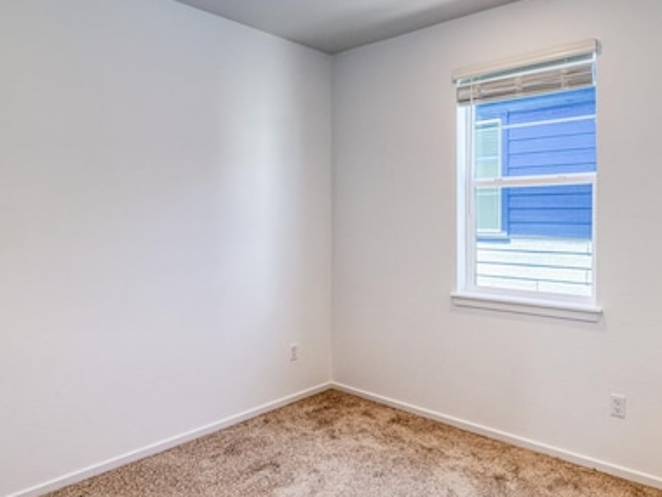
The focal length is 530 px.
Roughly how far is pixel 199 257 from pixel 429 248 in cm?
141

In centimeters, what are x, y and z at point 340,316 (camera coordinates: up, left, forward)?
(-51, -8, 394)

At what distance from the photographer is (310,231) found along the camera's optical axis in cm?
385

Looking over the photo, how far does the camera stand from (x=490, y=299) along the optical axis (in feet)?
9.91

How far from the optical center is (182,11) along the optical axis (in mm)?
3080

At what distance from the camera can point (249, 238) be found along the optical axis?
3.47 meters

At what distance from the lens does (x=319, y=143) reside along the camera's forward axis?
387 centimetres

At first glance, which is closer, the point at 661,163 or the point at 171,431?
the point at 661,163

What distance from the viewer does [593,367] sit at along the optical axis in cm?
260

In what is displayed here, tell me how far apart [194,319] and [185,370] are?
0.30 meters

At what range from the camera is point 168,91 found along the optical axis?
3.03 meters

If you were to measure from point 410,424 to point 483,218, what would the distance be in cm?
138

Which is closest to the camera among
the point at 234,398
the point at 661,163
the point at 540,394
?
the point at 661,163

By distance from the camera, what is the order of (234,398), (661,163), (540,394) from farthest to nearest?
(234,398) → (540,394) → (661,163)

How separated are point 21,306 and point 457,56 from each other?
8.72 ft

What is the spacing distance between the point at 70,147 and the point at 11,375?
1092 mm

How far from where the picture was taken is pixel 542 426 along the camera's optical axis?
2.81m

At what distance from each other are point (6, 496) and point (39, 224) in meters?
1.23

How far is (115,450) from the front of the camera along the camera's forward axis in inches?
113

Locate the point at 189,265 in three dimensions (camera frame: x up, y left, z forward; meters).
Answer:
(-0.10, 0.81, 3.16)

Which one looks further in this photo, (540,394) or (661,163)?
(540,394)

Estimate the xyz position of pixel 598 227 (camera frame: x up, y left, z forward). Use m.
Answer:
(0.11, -1.37, 2.57)

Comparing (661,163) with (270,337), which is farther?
(270,337)
